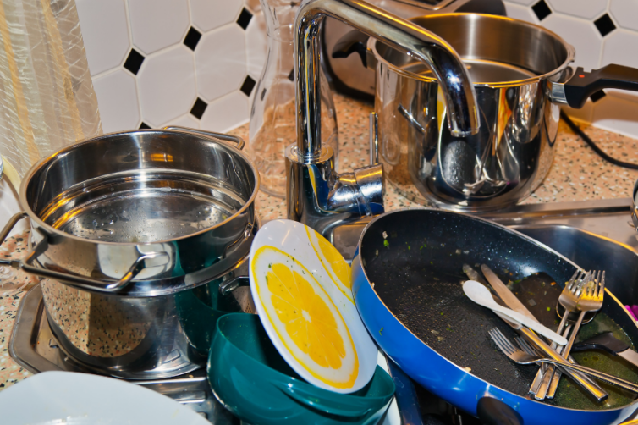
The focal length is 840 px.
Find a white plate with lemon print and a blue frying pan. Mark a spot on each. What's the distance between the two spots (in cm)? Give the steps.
White plate with lemon print: at (310, 306), depth ≈ 69.1 cm
Blue frying pan: at (437, 297), depth ≈ 79.3 cm
Offset in the image plane ≈ 11.1 cm
Depth offset = 79.3 − 69.1 = 10.2 cm
Total distance = √(offset in the image plane² + depth offset²) = √(11.1² + 10.2²) = 15.1 cm
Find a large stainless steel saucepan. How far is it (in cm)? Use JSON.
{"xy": [504, 107], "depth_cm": 83.3}
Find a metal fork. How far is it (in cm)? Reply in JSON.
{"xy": [589, 372], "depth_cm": 68.6}
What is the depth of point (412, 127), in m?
0.878
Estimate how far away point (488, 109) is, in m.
0.830
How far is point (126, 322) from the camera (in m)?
0.659
